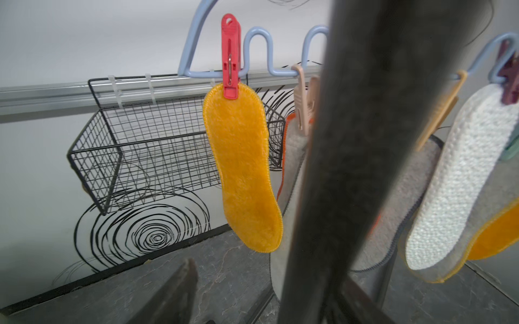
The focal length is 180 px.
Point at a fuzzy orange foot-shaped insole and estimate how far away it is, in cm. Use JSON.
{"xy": [235, 122], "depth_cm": 17.1}
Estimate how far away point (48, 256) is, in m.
0.413
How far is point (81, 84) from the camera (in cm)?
27.9
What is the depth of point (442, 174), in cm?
16.8
